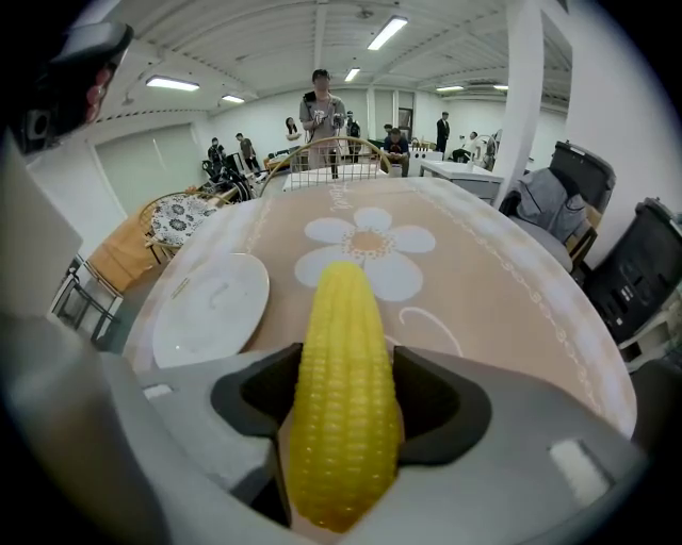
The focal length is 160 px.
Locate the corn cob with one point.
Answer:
[344,394]

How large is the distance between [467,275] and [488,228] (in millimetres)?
133

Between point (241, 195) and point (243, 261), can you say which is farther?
point (241, 195)

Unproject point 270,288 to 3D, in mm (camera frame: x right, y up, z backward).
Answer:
(-79, -23, -156)

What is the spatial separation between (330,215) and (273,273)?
13.6 cm

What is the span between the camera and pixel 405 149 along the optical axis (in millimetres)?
2492

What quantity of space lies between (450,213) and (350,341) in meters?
0.266

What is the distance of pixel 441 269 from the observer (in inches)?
6.12

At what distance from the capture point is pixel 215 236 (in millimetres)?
248

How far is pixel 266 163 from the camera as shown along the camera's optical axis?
4.329 meters

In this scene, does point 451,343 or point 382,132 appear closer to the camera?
point 451,343

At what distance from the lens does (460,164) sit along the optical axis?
1.266 meters

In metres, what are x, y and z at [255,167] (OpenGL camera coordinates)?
(-3.029, 3.333, -4.425)

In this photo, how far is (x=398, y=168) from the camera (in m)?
3.218

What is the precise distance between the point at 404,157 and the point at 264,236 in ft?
10.735

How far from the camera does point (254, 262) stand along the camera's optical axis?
0.554ft

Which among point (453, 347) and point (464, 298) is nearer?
point (453, 347)

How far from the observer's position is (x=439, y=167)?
43.14 inches
